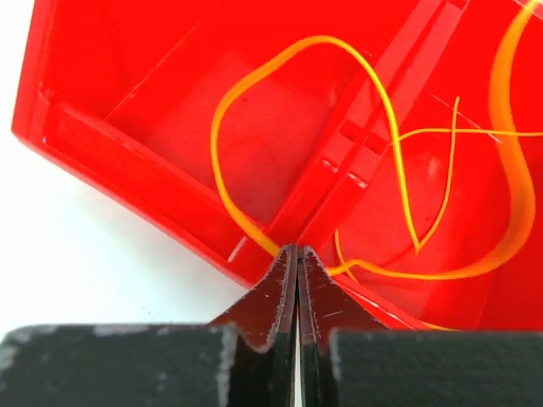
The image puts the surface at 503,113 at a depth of 232 mm.
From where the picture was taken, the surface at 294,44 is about 246 mm away.
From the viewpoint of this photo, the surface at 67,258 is 189 mm away.
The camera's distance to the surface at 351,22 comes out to 240 mm.
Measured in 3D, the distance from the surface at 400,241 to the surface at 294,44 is 131 mm.
